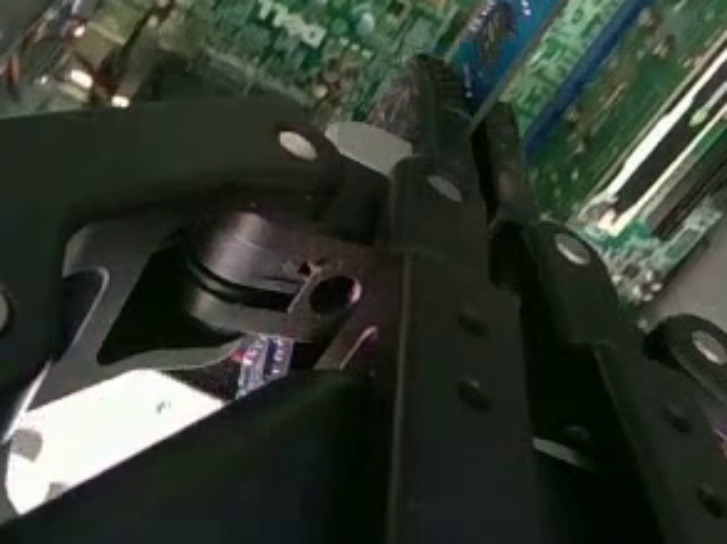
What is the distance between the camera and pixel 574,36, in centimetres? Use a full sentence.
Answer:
The distance between the lens and pixel 574,36 is 34.2 centimetres.
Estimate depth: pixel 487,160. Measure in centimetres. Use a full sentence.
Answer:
Relative to the camera, pixel 487,160 sits at a depth of 14.5 centimetres.
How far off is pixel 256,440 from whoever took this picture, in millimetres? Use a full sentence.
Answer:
In camera coordinates, pixel 256,440 has a depth of 80 millimetres.
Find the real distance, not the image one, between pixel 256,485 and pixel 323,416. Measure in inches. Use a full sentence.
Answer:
From pixel 256,485 to pixel 323,416 it is 0.4 inches.
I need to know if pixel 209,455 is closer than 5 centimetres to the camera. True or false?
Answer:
false
